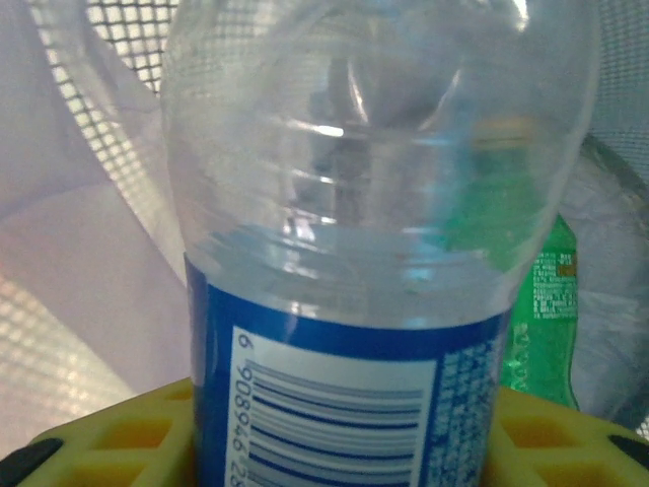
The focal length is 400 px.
How far off is the spot at pixel (46, 293) from whoever took this picture? I need it in centimeters.
=> Approximately 26.2 cm.
The spot at pixel (632, 325) is how far from the spot at pixel (99, 161)? I need it in centimeters.
=> Approximately 33.2 cm.
nearer the camera? the spot at pixel (99, 161) or the spot at pixel (632, 325)
=> The spot at pixel (632, 325).
Which sits further from the lens, the spot at pixel (149, 440) or the spot at pixel (602, 264)?
=> The spot at pixel (602, 264).
If you measured straight from the spot at pixel (591, 319) to the spot at pixel (14, 148) with a ruler, what would you get? I need it in centimeters.
=> Approximately 37.6 cm.
Estimate the camera's range to the spot at pixel (14, 148). I need it in centimeters.
=> Approximately 26.6 cm.
